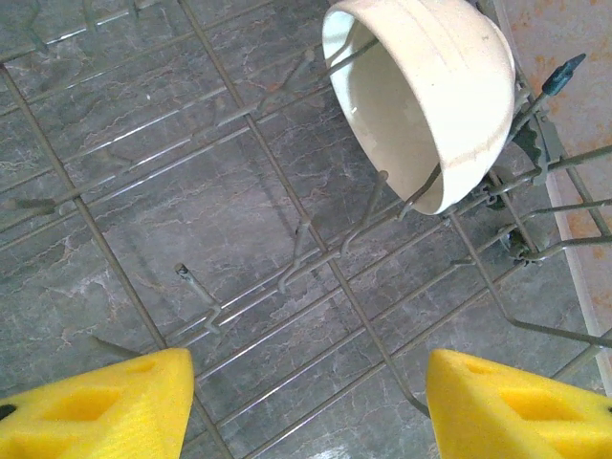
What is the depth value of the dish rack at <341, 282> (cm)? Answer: From the viewpoint of this photo, the dish rack at <341, 282> is 24.6 cm away.
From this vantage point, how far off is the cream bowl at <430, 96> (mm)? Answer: The depth of the cream bowl at <430, 96> is 138 mm.
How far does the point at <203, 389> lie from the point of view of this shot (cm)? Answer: The depth of the point at <203, 389> is 24.2 cm.
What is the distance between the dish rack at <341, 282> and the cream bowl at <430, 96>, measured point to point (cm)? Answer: Going straight from the dish rack at <341, 282> to the cream bowl at <430, 96> covers 13.9 cm.
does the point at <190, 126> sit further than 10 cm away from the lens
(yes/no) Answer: yes
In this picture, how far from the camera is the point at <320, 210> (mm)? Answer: The estimated depth of the point at <320, 210> from the camera is 271 mm.
